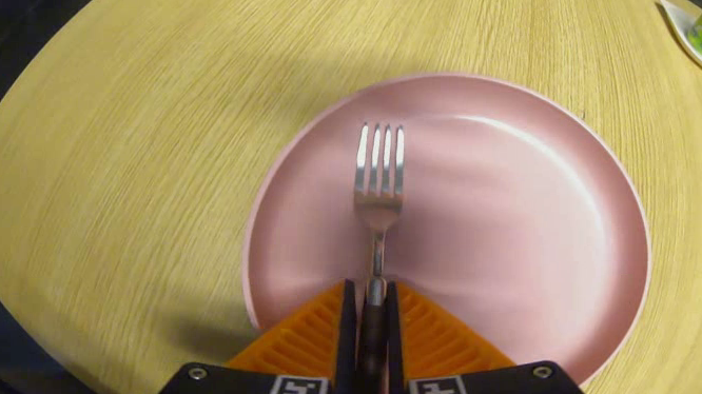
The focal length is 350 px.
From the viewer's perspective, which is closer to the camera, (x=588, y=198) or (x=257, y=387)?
(x=257, y=387)

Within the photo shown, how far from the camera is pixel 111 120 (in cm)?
20.6

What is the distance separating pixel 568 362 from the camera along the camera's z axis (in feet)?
0.445

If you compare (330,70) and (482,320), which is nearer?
(482,320)

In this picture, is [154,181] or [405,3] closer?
[154,181]

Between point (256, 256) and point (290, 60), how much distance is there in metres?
0.156

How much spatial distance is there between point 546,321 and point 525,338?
0.051 ft

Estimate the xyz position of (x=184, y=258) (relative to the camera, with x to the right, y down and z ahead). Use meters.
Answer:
(-0.093, 0.042, 0.176)

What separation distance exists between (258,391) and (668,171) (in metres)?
0.306

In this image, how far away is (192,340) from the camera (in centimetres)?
16.0

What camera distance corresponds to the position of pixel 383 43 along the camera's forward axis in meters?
0.226

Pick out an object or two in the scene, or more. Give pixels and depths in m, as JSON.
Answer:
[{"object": "metal fork", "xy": [378, 183], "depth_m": 0.177}, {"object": "round wooden table", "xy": [134, 156], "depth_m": 0.197}, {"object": "pink plate", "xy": [533, 197], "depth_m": 0.177}]

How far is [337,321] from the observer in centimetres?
11.9

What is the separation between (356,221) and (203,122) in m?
0.123

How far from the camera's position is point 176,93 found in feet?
0.698

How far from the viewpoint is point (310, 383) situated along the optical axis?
0.074 m

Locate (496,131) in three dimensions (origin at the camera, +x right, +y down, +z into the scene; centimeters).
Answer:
(8.6, -4.3, 18.8)

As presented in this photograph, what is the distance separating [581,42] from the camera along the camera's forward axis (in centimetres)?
23.0
